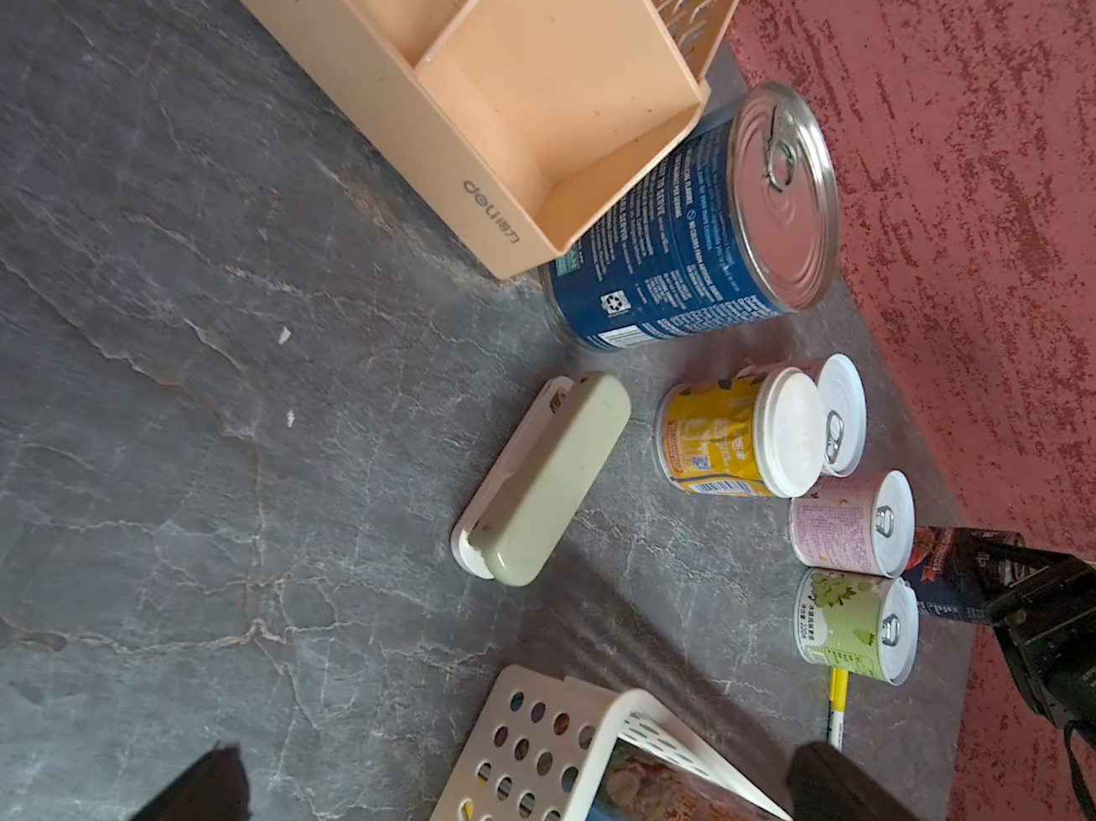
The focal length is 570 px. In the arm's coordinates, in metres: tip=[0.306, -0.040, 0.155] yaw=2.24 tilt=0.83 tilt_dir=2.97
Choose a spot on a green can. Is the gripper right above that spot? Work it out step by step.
Green can: pixel (855, 612)
Spot straight below the gripper: (268, 614)
Offset right in the image ~ 0.401 m
Offset up in the image ~ -0.047 m
Image right, in the arm's axes = (cos(yaw), sin(yaw)) = (cos(2.24), sin(2.24)) = (-0.620, 0.784)
Image up, in the arm's axes = (-sin(yaw), cos(yaw)) = (-0.784, -0.620)
Move = offset right * image right + offset up * image up = 0.401 * (-0.620, 0.784) + (-0.047) * (-0.784, -0.620) = (-0.212, 0.344) m
Target = tip + move = (0.306, -0.040) + (-0.212, 0.344) = (0.094, 0.304) m
Length of the move = sqrt((-0.212)**2 + 0.344**2) = 0.404 m
Lined up (within 0.02 m)? 0.404 >= 0.02, so no
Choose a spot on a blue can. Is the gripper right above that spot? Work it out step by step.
Blue can: pixel (710, 250)
Spot straight below the gripper: (268, 614)
Offset right in the image ~ 0.135 m
Offset up in the image ~ 0.130 m
Image right, in the arm's axes = (cos(yaw), sin(yaw)) = (cos(2.24), sin(2.24)) = (-0.620, 0.784)
Image up, in the arm's axes = (-sin(yaw), cos(yaw)) = (-0.784, -0.620)
Move = offset right * image right + offset up * image up = 0.135 * (-0.620, 0.784) + 0.130 * (-0.784, -0.620) = (-0.186, 0.025) m
Target = tip + move = (0.306, -0.040) + (-0.186, 0.025) = (0.120, -0.015) m
Length of the move = sqrt((-0.186)**2 + 0.025**2) = 0.188 m
Lined up (within 0.02 m)? 0.188 >= 0.02, so no
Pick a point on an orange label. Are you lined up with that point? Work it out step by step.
Orange label: pixel (710, 451)
Spot straight below the gripper: (268, 614)
Offset right in the image ~ 0.224 m
Offset up in the image ~ 0.061 m
Image right, in the arm's axes = (cos(yaw), sin(yaw)) = (cos(2.24), sin(2.24)) = (-0.620, 0.784)
Image up, in the arm's axes = (-sin(yaw), cos(yaw)) = (-0.784, -0.620)
Move = offset right * image right + offset up * image up = 0.224 * (-0.620, 0.784) + 0.061 * (-0.784, -0.620) = (-0.187, 0.138) m
Target = tip + move = (0.306, -0.040) + (-0.187, 0.138) = (0.119, 0.098) m
Length of the move = sqrt((-0.187)**2 + 0.138**2) = 0.232 m
Lined up (within 0.02 m)? 0.232 >= 0.02, so no
